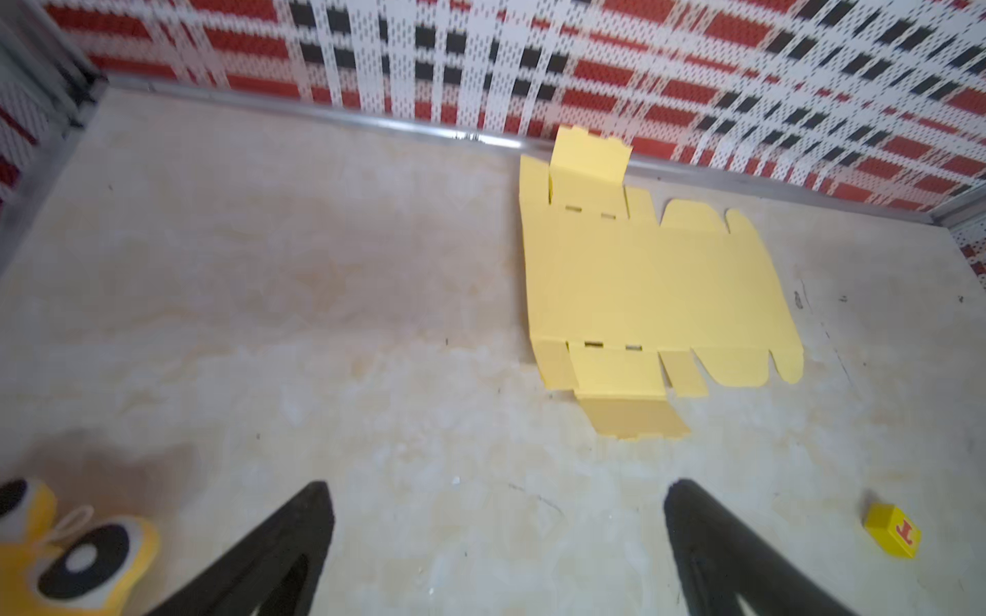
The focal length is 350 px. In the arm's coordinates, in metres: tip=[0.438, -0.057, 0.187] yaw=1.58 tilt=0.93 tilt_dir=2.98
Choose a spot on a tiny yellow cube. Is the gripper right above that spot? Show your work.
Tiny yellow cube: at (893, 530)
Spot straight below the gripper: (441, 489)
Error right in the picture: about 0.400 m
Error up in the picture: about -0.035 m
Picture right, in the arm's axes = (cos(yaw), sin(yaw)) = (cos(1.58), sin(1.58)) = (-0.009, 1.000)
Picture up, in the arm's axes = (-sin(yaw), cos(yaw)) = (-1.000, -0.009)
Move = error right * picture right + error up * picture up = 0.400 * (-0.009, 1.000) + (-0.035) * (-1.000, -0.009) = (0.031, 0.400) m
Goal = tip + move = (0.438, -0.057) + (0.031, 0.400) = (0.469, 0.343) m
Distance to move = sqrt(0.031^2 + 0.400^2) = 0.401 m
Lined up (within 0.02 m)? 0.401 >= 0.02, so no
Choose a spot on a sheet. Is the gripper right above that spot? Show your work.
Sheet: at (651, 288)
Spot straight below the gripper: (441, 489)
Error right in the picture: about 0.212 m
Error up in the picture: about 0.179 m
Picture right, in the arm's axes = (cos(yaw), sin(yaw)) = (cos(1.58), sin(1.58)) = (-0.009, 1.000)
Picture up, in the arm's axes = (-sin(yaw), cos(yaw)) = (-1.000, -0.009)
Move = error right * picture right + error up * picture up = 0.212 * (-0.009, 1.000) + 0.179 * (-1.000, -0.009) = (-0.181, 0.210) m
Goal = tip + move = (0.438, -0.057) + (-0.181, 0.210) = (0.257, 0.153) m
Distance to move = sqrt((-0.181)^2 + 0.210^2) = 0.277 m
Lined up (within 0.02 m)? 0.277 >= 0.02, so no
